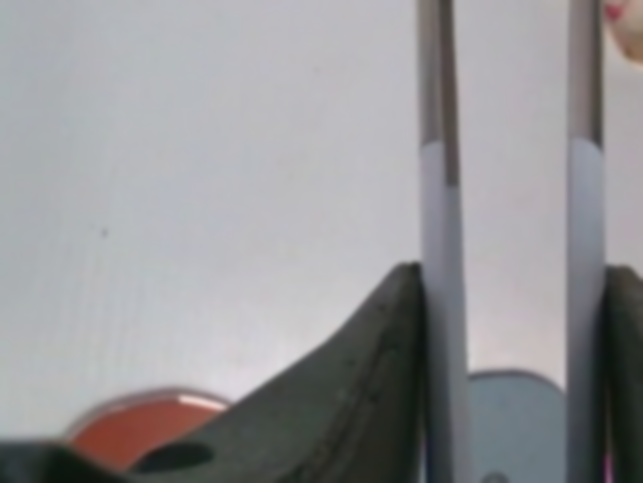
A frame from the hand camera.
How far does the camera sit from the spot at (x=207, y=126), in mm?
308
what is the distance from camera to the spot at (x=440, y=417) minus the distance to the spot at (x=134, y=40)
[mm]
-168
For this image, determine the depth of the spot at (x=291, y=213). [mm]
321
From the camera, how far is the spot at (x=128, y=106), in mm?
304
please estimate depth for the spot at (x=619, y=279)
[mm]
130
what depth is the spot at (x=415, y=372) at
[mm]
113
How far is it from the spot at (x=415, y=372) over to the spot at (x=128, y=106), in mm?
213
